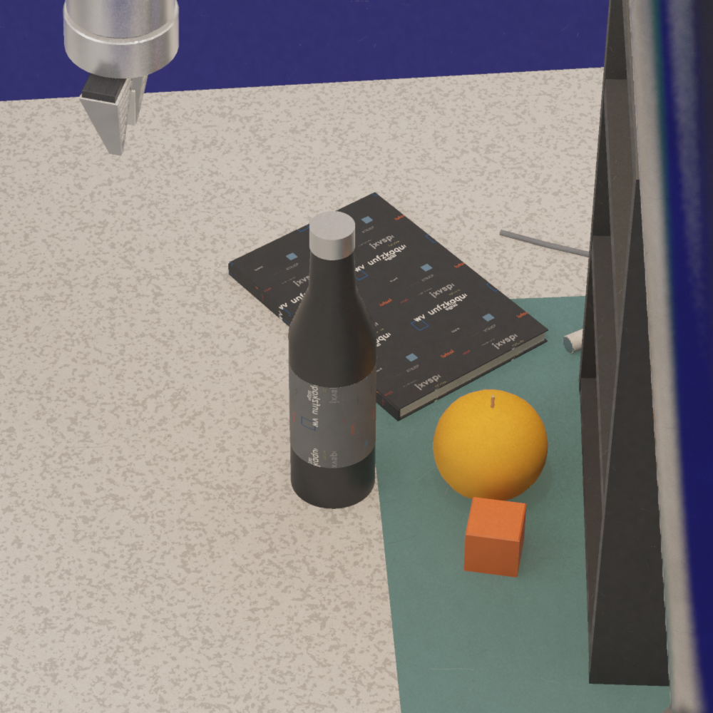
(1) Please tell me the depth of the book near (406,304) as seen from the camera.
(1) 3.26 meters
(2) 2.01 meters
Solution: 2
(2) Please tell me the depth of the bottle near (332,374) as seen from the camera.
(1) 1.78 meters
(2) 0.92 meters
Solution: 1
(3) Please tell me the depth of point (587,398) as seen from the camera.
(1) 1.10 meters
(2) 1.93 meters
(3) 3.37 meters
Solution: 2
